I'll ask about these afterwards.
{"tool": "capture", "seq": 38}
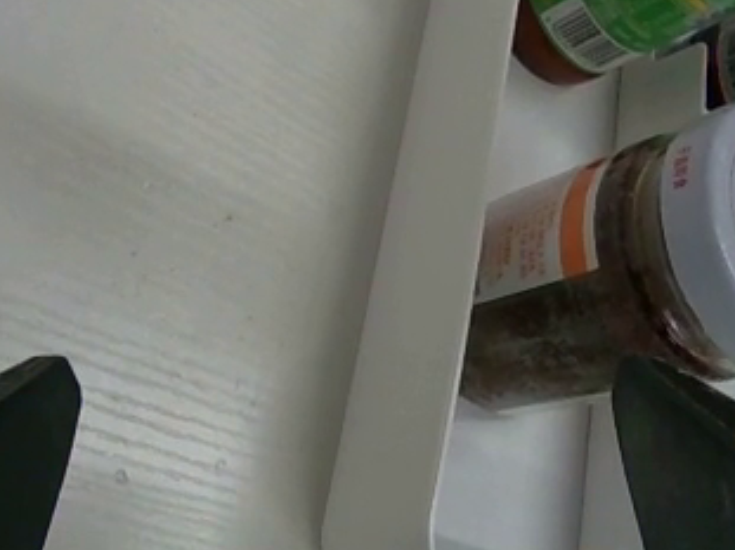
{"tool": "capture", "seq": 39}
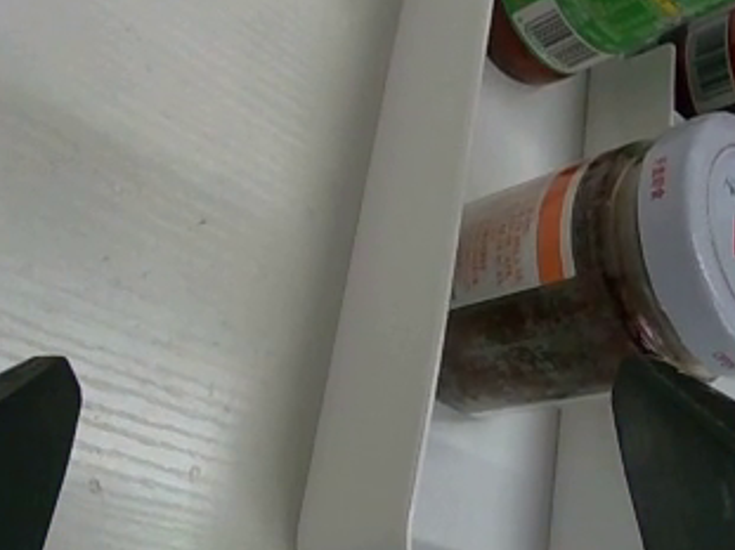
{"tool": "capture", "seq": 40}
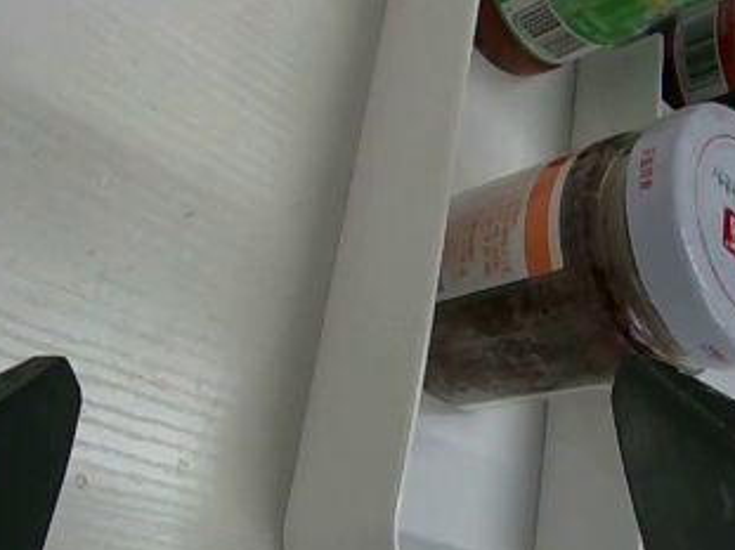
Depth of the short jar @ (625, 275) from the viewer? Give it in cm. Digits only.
19.9
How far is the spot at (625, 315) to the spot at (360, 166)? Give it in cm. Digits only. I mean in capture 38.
9.1
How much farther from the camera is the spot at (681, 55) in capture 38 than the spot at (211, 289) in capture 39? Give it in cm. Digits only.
10.1
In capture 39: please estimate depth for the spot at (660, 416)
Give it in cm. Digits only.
12.7
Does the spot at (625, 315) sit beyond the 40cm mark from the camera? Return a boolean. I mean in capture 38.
False
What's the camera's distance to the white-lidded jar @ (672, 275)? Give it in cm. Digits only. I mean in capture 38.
19.6
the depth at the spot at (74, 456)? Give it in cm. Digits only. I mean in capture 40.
19.6
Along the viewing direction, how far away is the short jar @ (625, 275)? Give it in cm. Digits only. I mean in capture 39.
20.1
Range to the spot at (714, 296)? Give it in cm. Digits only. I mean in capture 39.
19.2
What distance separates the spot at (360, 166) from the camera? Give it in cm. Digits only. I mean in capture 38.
26.3
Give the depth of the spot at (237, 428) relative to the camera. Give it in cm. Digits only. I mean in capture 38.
22.0
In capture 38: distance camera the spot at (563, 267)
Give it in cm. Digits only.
21.7
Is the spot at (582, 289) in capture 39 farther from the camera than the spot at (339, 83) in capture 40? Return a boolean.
False
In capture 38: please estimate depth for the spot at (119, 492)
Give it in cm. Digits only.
19.9
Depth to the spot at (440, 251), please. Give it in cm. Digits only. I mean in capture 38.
23.2
